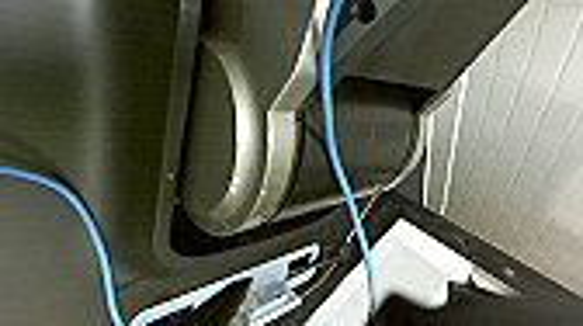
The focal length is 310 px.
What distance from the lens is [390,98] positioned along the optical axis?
0.216 m

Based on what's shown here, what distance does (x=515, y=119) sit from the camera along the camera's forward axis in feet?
3.351

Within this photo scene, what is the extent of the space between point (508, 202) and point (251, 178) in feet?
4.733

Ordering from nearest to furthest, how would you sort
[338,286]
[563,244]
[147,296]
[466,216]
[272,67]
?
[272,67], [147,296], [338,286], [563,244], [466,216]

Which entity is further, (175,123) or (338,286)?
(338,286)

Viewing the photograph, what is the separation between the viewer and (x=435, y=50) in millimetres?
173

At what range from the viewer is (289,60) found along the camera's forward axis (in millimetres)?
133

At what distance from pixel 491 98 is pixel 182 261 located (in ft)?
3.798

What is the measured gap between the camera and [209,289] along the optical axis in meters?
0.277

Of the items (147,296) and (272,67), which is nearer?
(272,67)

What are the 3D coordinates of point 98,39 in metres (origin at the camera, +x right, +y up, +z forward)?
(-0.097, 0.068, 0.159)

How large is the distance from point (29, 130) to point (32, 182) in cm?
2.8

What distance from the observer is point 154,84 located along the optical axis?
0.168m

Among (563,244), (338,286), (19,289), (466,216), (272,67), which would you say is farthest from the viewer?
(466,216)

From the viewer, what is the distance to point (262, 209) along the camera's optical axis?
166 millimetres

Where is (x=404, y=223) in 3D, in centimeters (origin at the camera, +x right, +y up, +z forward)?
(31.8, -14.1, 84.6)

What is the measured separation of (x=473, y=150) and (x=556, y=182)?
27.5 cm

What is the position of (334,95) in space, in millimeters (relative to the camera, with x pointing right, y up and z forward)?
(27, 44, 177)

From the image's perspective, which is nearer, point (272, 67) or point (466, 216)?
point (272, 67)

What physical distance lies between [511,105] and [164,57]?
1.163m

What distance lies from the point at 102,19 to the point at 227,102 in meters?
0.077

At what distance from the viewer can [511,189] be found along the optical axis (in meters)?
1.204

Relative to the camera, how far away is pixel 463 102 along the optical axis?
1.122 metres
